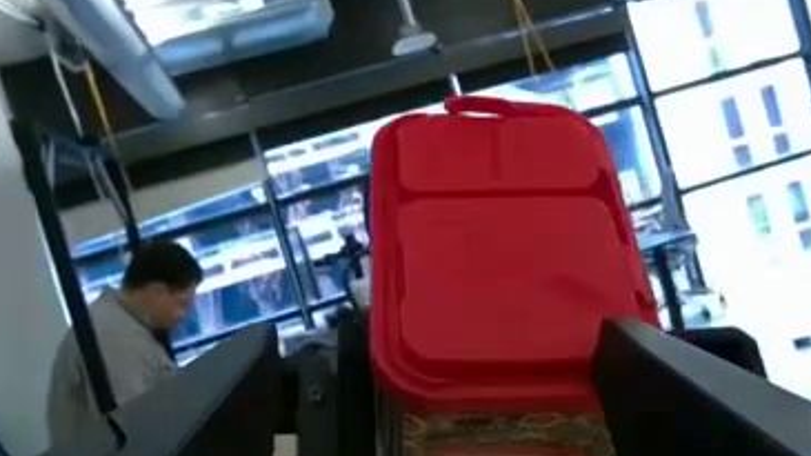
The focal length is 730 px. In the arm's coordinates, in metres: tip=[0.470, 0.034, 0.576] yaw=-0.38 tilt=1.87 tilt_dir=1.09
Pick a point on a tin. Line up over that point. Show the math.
Tin: at (492, 319)
Where the gripper would land: (457, 362)
Gap right in the picture: about 0.005 m
Gap up in the picture: about -0.011 m (as if seen from straight overhead; perspective puts the point's pixel above the landing spot)
Picture right, in the arm's axes = (cos(yaw), sin(yaw)) = (cos(-0.38), sin(-0.38)) = (0.929, -0.371)
Picture up, in the arm's axes = (-sin(yaw), cos(yaw)) = (0.371, 0.929)
Move = gap right * picture right + gap up * picture up = 0.005 * (0.929, -0.371) + (-0.011) * (0.371, 0.929) = (0.001, -0.012) m
Goal = tip + move = (0.470, 0.034) + (0.001, -0.012) = (0.471, 0.022) m
Length of the move = sqrt(0.001^2 + (-0.012)^2) = 0.012 m
Lined up before moving (within 0.02 m)? 0.012 < 0.02, so yes
